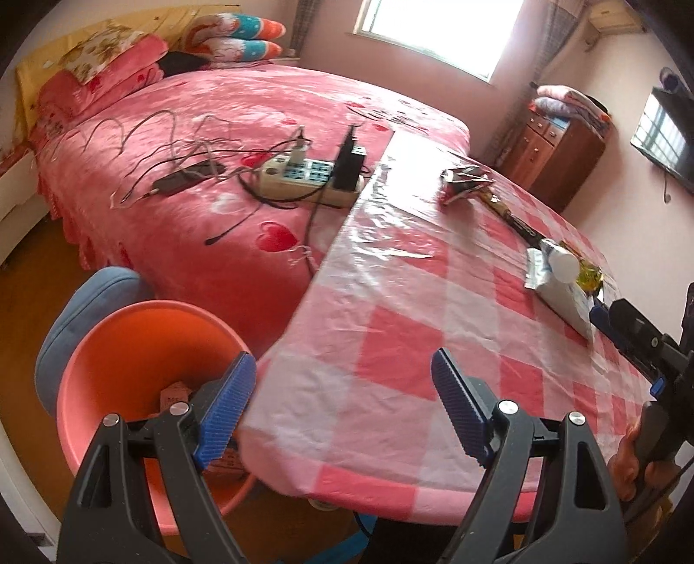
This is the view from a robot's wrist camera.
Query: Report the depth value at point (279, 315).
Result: 0.286 m
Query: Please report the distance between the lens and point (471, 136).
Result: 2.118 m
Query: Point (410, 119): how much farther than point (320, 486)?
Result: 0.784 m
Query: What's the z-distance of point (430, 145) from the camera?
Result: 0.457 m
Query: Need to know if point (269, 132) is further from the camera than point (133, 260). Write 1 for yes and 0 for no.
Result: 1
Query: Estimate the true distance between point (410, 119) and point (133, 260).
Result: 1.029 m
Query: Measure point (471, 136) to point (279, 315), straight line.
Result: 2.723 m
